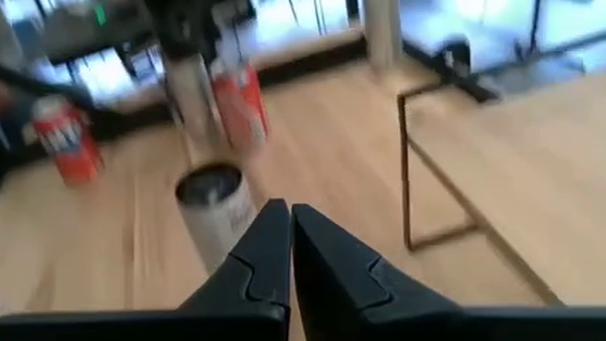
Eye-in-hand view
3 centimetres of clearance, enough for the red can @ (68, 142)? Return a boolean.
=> False
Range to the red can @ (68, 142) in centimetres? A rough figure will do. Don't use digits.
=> Sixty-two centimetres.
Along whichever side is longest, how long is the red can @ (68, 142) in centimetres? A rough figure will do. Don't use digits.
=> Fourteen centimetres.
